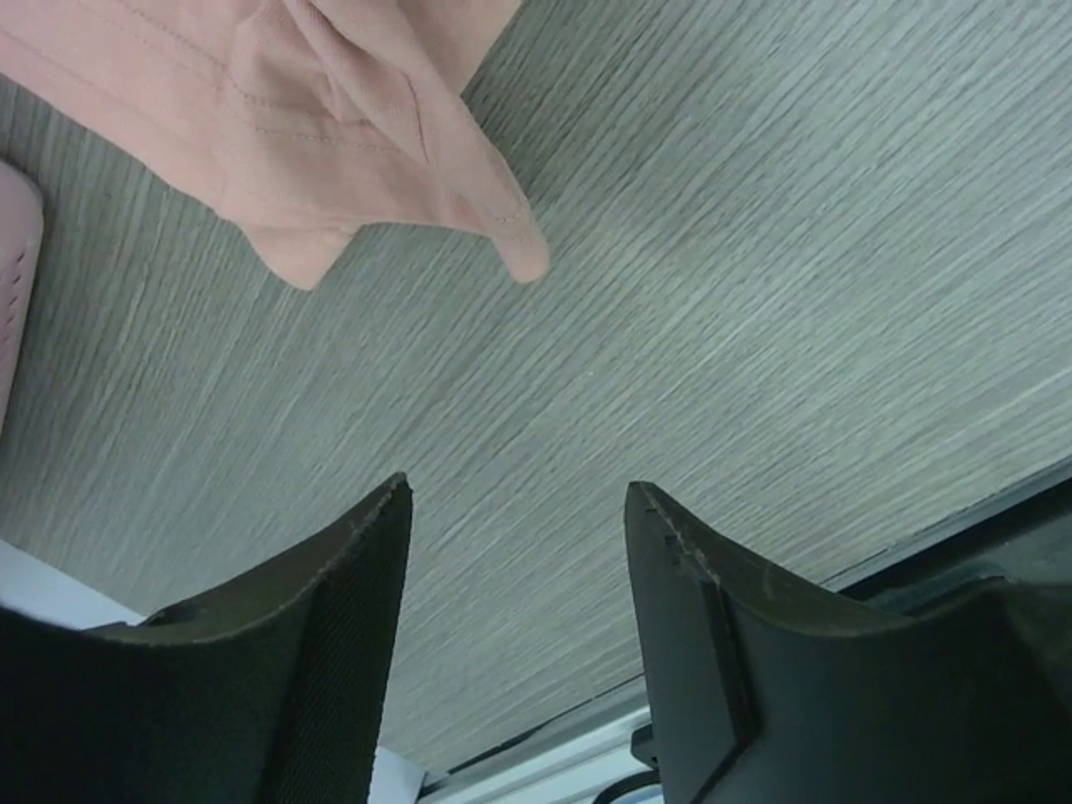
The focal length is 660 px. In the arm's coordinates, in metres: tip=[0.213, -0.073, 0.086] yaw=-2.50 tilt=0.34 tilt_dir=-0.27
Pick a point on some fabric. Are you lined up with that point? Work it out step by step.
Fabric: pixel (314, 118)
Where the gripper would land: (575, 331)
Offset right in the image ≈ -0.068 m
Offset up in the image ≈ 0.064 m
Image right, in the arm's axes = (cos(yaw), sin(yaw)) = (cos(-2.50), sin(-2.50)) = (-0.801, -0.598)
Image up, in the arm's axes = (-sin(yaw), cos(yaw)) = (0.598, -0.801)
Move = offset right · image right + offset up · image up = -0.068 · (-0.801, -0.598) + 0.064 · (0.598, -0.801) = (0.093, -0.011) m
Target = tip + move = (0.213, -0.073) + (0.093, -0.011) = (0.306, -0.084) m
Distance to move = √(0.093² + (-0.011)²) = 0.094 m
Lined up (within 0.02 m)? 0.094 ≥ 0.02, so no
